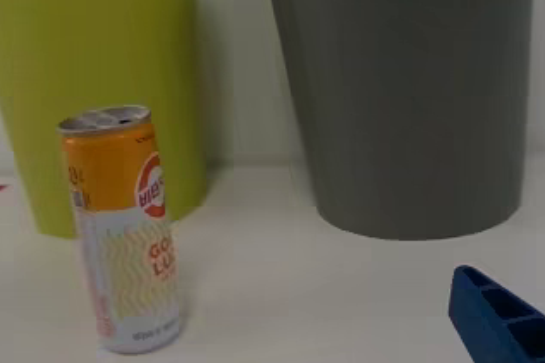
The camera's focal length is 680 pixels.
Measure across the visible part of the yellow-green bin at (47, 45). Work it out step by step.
True size ≈ 16.2 cm
Edge pixels: (1, 106), (196, 76)
Size in the image = sqrt((196 - 1)^2 + (106 - 76)^2) = 197 px
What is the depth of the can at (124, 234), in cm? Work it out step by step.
True size ≈ 13.9 cm
Edge pixels: (102, 108), (146, 350)
Size in the image = sqrt((146 - 102)^2 + (350 - 108)^2) = 246 px
Depth = focal length * true size / size in the image = 680 * 13.9 / 246 = 38.4 cm
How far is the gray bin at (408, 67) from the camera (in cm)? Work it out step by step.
True size ≈ 16.5 cm
Edge pixels: (291, 89), (528, 55)
Size in the image = sqrt((528 - 291)^2 + (89 - 55)^2) = 239 px
Depth = focal length * true size / size in the image = 680 * 16.5 / 239 = 46.9 cm
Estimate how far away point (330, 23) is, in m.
0.444
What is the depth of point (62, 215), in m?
0.556
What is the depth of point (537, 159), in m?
0.596
